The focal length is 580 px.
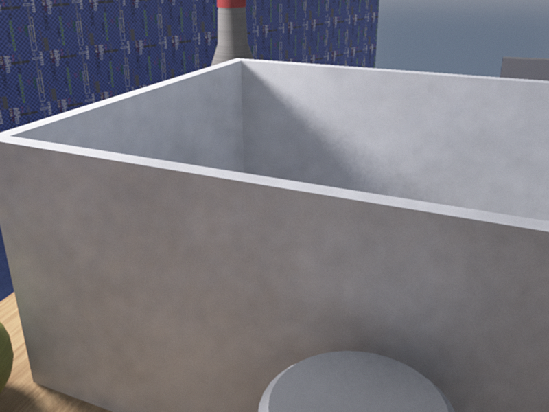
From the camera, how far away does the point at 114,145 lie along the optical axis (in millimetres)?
415

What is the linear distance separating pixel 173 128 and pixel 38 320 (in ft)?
0.618

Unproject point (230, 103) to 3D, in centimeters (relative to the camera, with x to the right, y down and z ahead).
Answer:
(-4.2, -9.8, 55.8)

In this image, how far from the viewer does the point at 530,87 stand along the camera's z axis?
465 millimetres

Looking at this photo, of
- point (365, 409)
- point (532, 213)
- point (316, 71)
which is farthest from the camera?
point (316, 71)

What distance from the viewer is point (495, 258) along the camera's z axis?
8.88 inches

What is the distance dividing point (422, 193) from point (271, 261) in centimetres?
29.9

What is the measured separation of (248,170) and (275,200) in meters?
0.350

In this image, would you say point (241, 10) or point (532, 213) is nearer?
point (532, 213)

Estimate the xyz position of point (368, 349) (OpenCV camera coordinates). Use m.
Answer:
(0.043, 0.065, 0.267)

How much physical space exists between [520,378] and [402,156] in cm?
31.3

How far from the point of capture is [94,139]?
395 mm

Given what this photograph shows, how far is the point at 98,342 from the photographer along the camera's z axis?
348 millimetres

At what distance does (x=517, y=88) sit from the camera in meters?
0.469

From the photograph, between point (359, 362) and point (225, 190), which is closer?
point (359, 362)

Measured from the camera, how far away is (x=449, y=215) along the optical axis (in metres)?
0.227

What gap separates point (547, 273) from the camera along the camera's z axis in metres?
0.219

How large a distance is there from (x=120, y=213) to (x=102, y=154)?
0.032m

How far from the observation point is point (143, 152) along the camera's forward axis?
0.446 metres

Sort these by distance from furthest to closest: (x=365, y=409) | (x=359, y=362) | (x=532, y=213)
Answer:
1. (x=532, y=213)
2. (x=359, y=362)
3. (x=365, y=409)

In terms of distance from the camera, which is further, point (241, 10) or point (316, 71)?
point (241, 10)

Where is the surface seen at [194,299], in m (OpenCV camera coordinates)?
(-0.041, 0.048, 0.302)

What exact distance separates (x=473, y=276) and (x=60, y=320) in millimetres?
247
